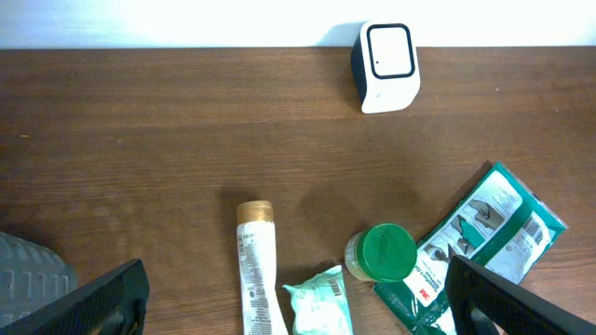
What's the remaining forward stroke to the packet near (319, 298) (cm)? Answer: 18.8 cm
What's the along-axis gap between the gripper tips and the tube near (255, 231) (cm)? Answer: 22.9 cm
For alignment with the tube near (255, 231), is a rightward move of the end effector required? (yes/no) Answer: no
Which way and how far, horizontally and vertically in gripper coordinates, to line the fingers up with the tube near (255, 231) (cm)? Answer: left by 5.4 cm, then down by 16.1 cm
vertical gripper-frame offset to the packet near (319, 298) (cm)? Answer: down by 23.0 cm
